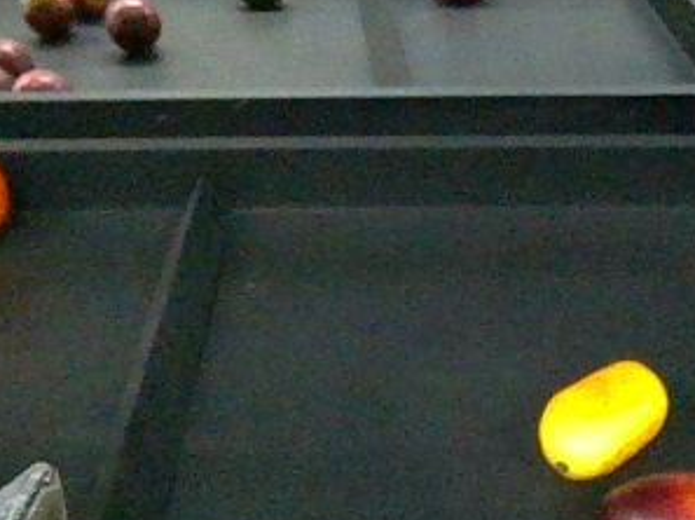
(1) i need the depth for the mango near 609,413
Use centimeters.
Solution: Approximately 63.8 cm.
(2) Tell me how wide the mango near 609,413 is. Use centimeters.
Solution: Approximately 6.5 cm.
